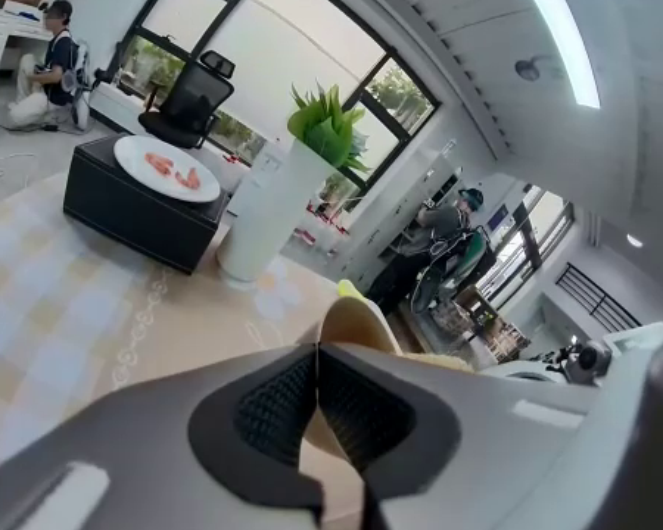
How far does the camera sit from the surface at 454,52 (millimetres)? About 1640 mm
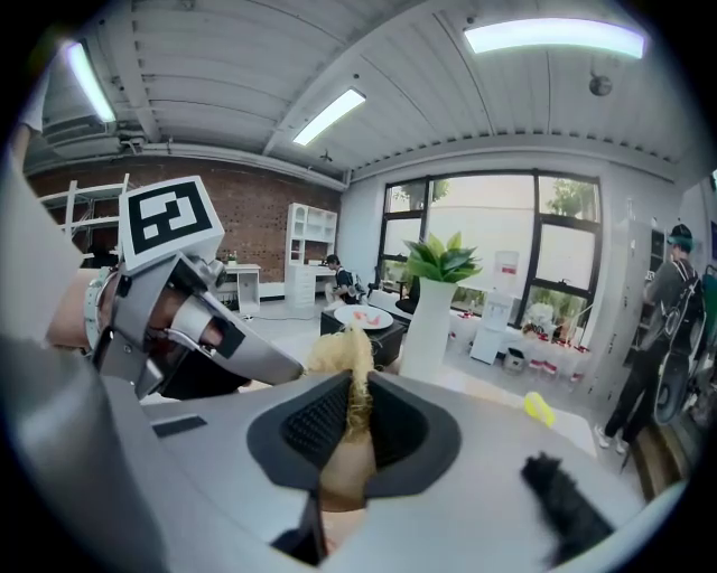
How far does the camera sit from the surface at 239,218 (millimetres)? About 2451 mm
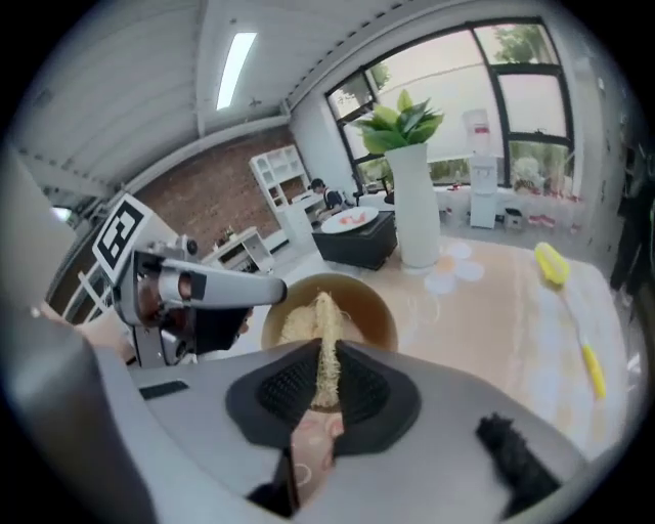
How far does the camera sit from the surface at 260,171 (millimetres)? About 2563 mm
